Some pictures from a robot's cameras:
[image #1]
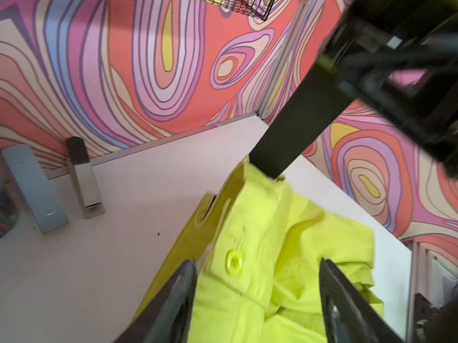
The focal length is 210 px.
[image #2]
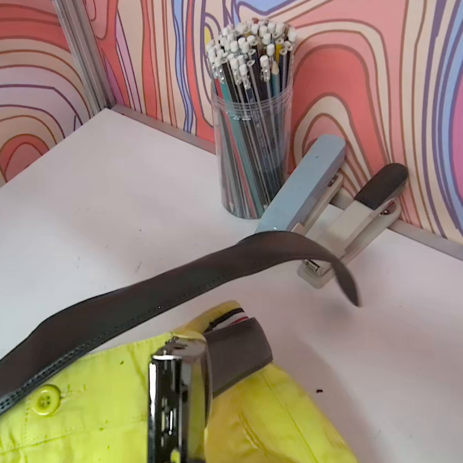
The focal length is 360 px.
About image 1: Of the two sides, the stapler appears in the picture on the left.
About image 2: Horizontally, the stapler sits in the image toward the right.
